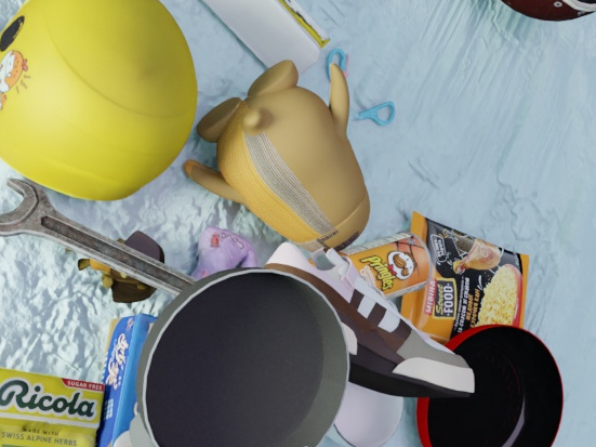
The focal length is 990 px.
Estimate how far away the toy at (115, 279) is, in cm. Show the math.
Edge pixels: (78, 267), (163, 253)
Physical size ≈ 8.8 cm
Size in pixels = √((163 − 78)² + (267 − 253)²) = 86 px
Depth = focal length × physical size ÷ size in pixels = 990 × 8.8 ÷ 86 = 101.3 cm
